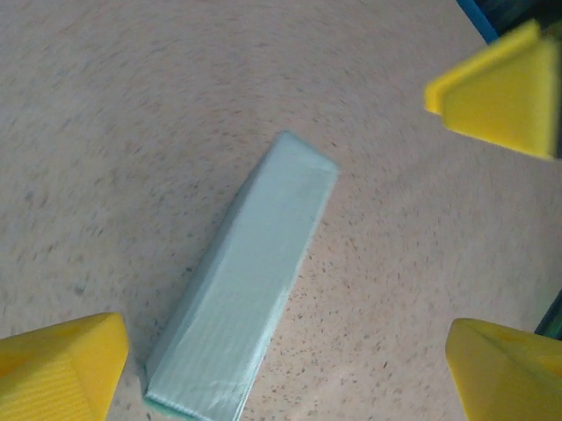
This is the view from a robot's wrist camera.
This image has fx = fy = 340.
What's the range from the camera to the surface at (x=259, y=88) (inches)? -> It's about 13.2 inches away.
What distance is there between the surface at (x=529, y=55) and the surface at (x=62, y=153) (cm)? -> I'd say 27.5 centimetres.
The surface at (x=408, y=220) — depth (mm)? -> That's 355 millimetres.
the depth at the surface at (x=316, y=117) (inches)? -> About 13.8 inches from the camera.
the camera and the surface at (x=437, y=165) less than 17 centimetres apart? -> No
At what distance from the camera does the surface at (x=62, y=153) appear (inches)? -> It's about 9.7 inches away.
